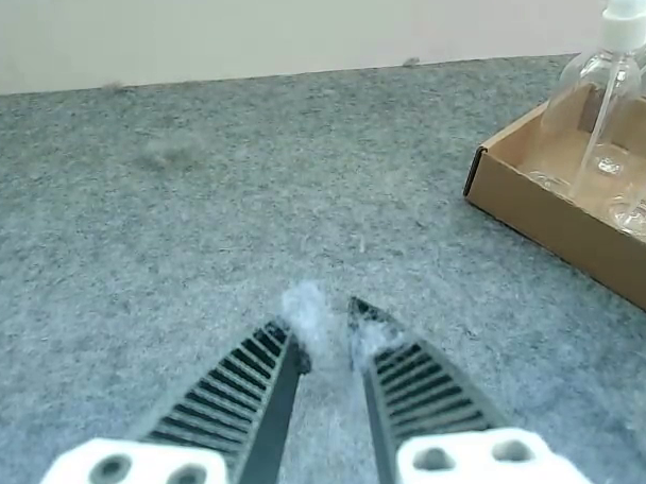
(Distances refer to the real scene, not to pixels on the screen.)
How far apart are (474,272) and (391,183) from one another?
0.291 feet

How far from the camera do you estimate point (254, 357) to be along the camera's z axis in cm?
11.1

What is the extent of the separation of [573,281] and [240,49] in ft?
1.024

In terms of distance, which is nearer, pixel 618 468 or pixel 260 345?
pixel 260 345

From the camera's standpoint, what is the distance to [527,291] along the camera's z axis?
26.7 cm

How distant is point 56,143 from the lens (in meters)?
0.341

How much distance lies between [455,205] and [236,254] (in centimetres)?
14.6

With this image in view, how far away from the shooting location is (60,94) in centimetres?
38.7

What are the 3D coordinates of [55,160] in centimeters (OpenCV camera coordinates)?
(-18.1, -5.5, 32.7)

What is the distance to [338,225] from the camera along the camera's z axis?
297mm

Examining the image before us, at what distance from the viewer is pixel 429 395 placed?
0.094 m

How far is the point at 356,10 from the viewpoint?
0.410 metres

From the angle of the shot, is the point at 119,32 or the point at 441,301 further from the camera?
the point at 119,32

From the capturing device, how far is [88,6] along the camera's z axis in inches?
14.16

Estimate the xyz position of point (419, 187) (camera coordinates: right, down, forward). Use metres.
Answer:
(0.066, -0.037, 0.327)

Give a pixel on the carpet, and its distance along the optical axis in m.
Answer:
(200,200), 0.307 m

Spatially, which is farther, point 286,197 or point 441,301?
point 286,197

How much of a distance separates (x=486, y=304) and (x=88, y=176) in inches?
10.24
